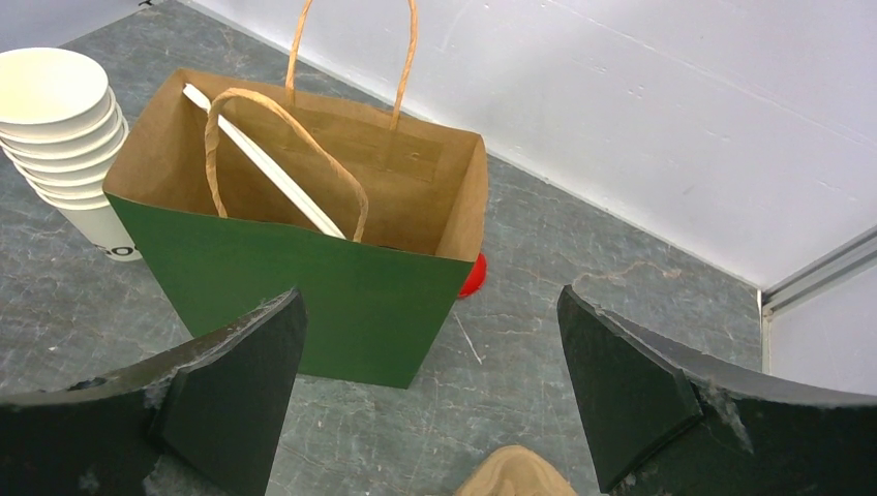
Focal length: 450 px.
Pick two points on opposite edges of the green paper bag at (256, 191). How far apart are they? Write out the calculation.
True span ≈ 21.5 cm
Opposite edges: (123, 146), (471, 266)
Span in pixels = √((471 − 123)² + (266 − 146)²) = 368 px
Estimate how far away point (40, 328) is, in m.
0.439
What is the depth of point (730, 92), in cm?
53.7
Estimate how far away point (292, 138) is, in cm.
33.6
